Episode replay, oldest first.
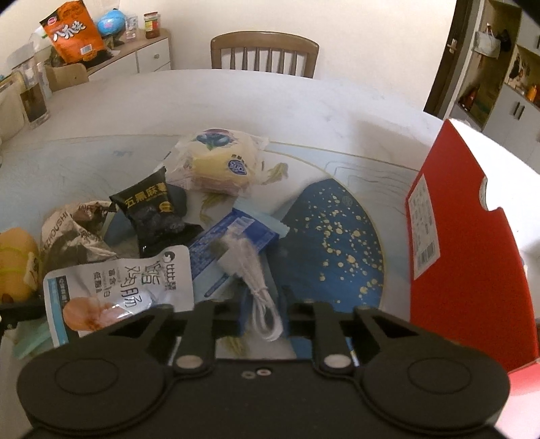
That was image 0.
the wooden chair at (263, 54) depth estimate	36.3 inches.
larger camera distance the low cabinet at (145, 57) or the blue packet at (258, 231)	The low cabinet.
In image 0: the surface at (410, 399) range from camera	1.5 inches.
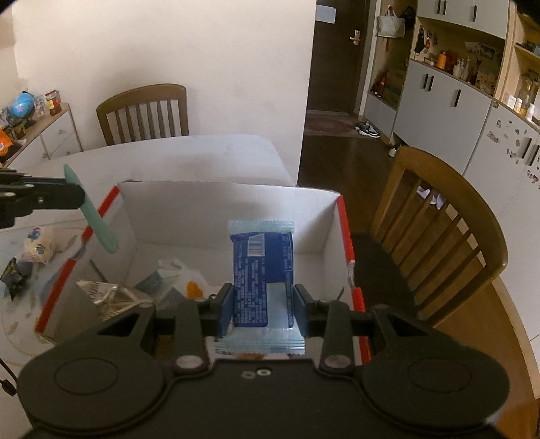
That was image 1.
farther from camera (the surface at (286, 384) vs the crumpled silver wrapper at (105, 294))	The crumpled silver wrapper at (105, 294).
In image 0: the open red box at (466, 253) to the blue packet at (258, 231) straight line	5.9 inches.
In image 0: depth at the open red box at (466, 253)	4.6 inches.
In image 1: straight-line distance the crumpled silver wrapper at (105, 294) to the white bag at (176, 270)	3.6 inches.
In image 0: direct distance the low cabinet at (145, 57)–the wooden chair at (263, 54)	20.3 inches.
